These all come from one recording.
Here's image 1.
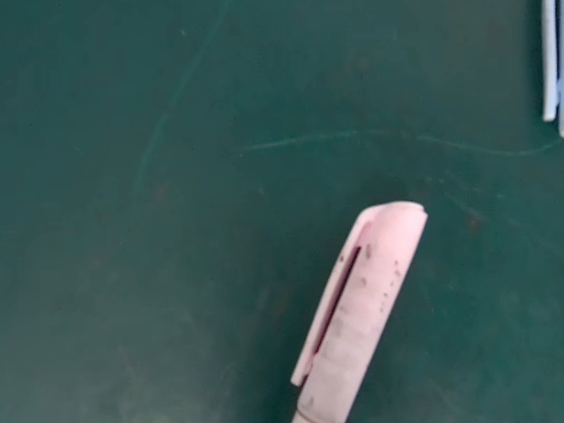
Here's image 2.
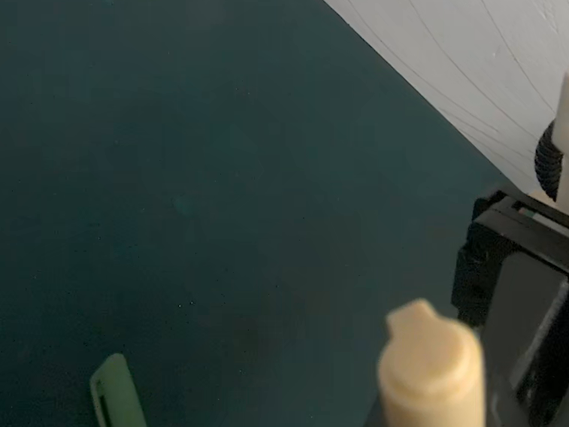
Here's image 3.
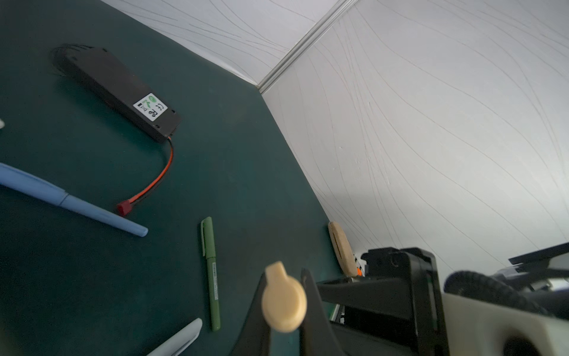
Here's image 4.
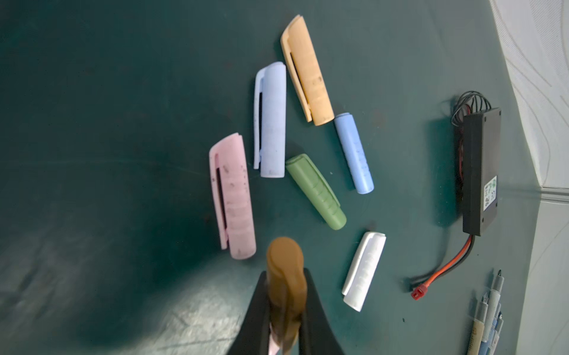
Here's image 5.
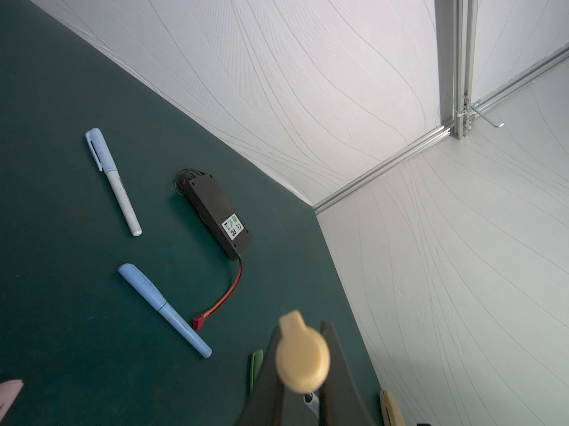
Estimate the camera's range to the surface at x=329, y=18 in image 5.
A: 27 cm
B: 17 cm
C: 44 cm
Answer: C
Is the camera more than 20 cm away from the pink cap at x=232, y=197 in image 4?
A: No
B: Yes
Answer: A
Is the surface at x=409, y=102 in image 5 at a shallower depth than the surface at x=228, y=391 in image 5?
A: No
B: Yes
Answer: A
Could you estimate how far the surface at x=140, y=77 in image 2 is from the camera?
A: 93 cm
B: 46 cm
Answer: B
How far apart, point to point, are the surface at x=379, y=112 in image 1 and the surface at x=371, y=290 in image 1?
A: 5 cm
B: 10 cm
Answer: A
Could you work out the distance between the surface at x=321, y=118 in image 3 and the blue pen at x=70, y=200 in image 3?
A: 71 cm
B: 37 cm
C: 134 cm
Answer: A
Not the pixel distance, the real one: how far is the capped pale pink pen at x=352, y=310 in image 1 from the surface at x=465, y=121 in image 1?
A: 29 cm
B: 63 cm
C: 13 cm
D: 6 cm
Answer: D
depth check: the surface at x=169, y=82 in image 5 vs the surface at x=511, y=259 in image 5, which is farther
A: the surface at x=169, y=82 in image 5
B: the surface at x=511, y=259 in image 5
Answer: B
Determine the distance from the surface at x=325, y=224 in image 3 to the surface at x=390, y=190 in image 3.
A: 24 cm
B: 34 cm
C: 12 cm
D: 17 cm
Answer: A
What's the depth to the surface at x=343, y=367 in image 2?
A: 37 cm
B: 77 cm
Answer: A
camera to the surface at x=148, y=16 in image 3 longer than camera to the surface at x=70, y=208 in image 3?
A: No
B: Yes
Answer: B
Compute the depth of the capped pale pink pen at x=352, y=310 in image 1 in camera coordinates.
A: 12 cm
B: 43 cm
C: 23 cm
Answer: A
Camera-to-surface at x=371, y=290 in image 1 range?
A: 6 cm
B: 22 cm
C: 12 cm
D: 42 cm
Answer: C
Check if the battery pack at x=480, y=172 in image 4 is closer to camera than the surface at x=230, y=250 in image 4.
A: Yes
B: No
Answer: B
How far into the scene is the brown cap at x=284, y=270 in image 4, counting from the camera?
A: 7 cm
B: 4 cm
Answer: A
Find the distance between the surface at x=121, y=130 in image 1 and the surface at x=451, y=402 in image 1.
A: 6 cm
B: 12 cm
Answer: B
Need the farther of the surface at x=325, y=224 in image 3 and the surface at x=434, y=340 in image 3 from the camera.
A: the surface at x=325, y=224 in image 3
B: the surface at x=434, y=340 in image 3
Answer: A
